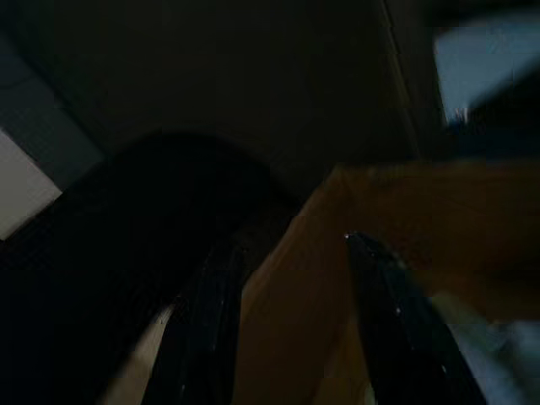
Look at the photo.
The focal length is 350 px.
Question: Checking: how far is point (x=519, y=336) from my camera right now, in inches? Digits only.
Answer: 12.8

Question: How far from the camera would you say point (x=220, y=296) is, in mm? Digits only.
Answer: 74

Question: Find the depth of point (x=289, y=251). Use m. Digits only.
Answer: 0.378

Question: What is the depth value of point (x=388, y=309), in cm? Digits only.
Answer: 7.3

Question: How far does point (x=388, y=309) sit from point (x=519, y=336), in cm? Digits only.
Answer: 34.2

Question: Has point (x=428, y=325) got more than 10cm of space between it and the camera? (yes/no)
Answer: no

